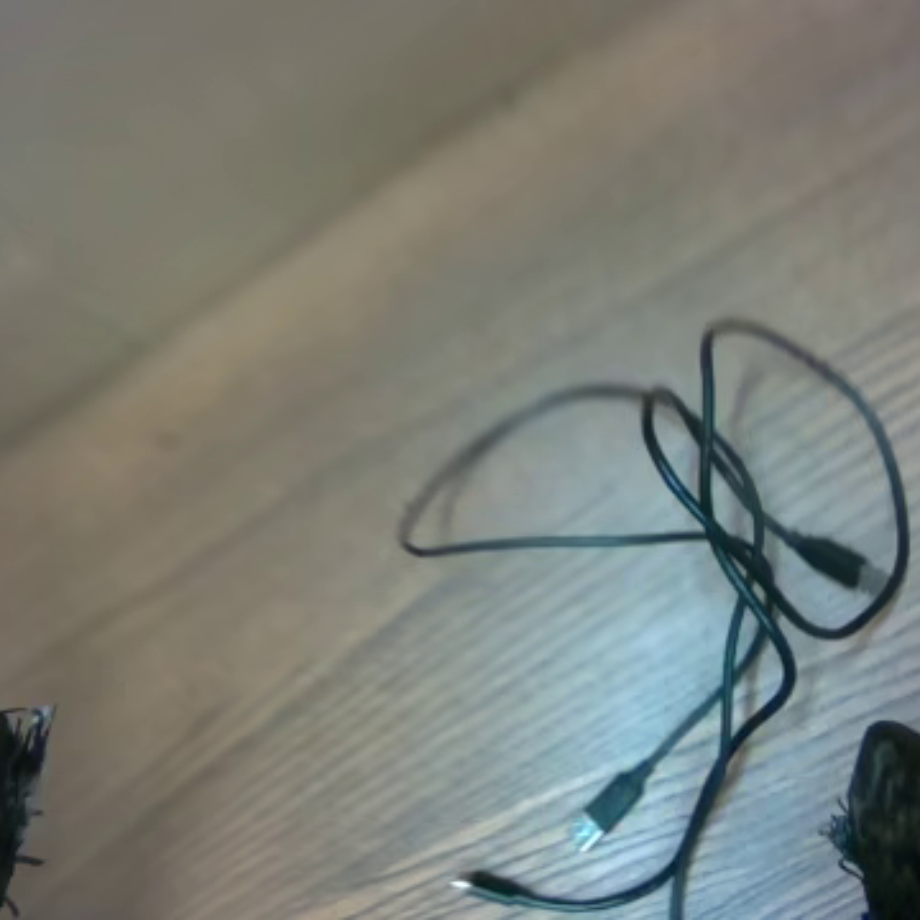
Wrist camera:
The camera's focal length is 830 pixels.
TCP correction for the small plug @ (617, 801): 76 mm to the right, then 238 mm down
fingers to the small plug @ (617, 801) forward along the gripper's pointing direction: 216 mm
